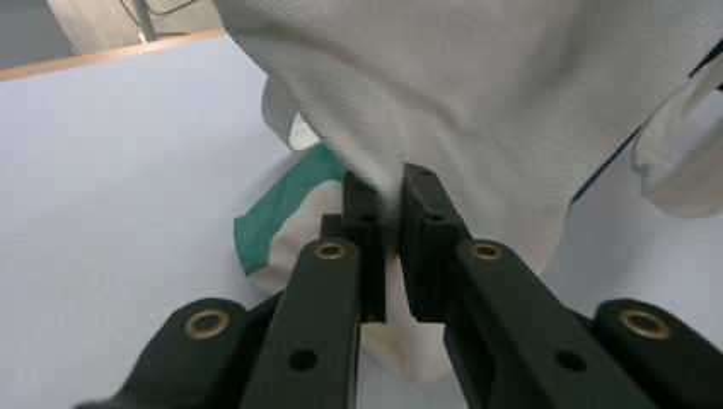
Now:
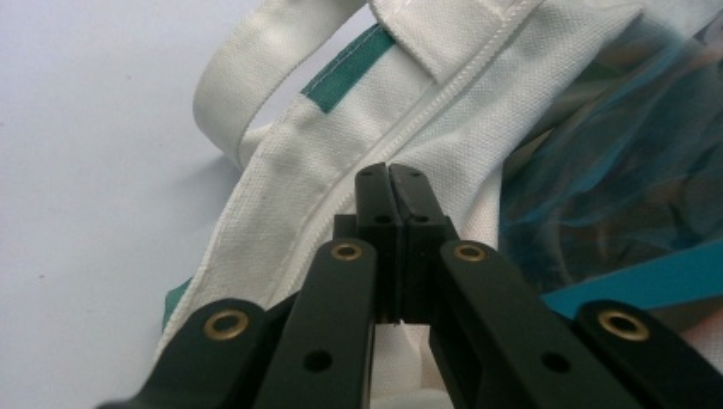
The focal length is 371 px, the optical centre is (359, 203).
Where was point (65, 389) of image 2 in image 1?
[185, 281]
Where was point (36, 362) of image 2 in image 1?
[169, 270]
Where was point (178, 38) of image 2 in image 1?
[221, 117]
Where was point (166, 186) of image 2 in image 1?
[224, 188]
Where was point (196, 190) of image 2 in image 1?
[242, 188]
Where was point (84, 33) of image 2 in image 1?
[170, 122]
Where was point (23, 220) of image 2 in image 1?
[152, 210]
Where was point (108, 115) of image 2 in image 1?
[188, 158]
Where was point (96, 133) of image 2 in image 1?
[183, 168]
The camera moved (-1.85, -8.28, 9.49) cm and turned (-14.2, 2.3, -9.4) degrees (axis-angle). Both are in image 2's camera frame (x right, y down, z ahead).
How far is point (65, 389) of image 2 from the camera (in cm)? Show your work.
Same point in image 1: (185, 281)
Lens distortion: small
Without the rotation = (185, 281) rotated by (14.2, -2.3, 9.4) degrees = (166, 158)
Shift in y = 158 − 389 = -231 px
Pixels from centre = 158 − 203 = -45 px
Depth = (focal length × move down − pixels from centre × move ahead) / shift = (371 × (-8.28) − (-45) × 9.49) / (-231) = (-3071.88 − (-427.05)) / (-231) = -2644.83 / (-231) = 11.4 cm
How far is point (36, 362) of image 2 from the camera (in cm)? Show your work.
Same point in image 1: (169, 270)
Lens distortion: small
Without the rotation = (169, 270) rotated by (14.2, -2.3, 9.4) degrees = (149, 144)
Shift in y = 144 − 362 = -218 px
Pixels from centre = 144 − 203 = -59 px
Depth = (focal length × move down − pixels from centre × move ahead) / shift = (371 × (-8.28) − (-59) × 9.49) / (-218) = (-3071.88 − (-559.91)) / (-218) = -2511.97 / (-218) = 11.5 cm
